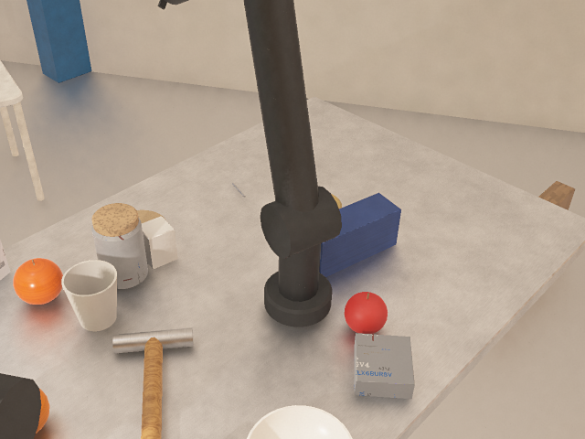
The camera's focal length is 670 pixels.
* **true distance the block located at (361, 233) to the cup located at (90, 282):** 17in
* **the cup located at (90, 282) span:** 4in
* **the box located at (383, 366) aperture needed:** 3in
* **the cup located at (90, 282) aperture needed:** 3in
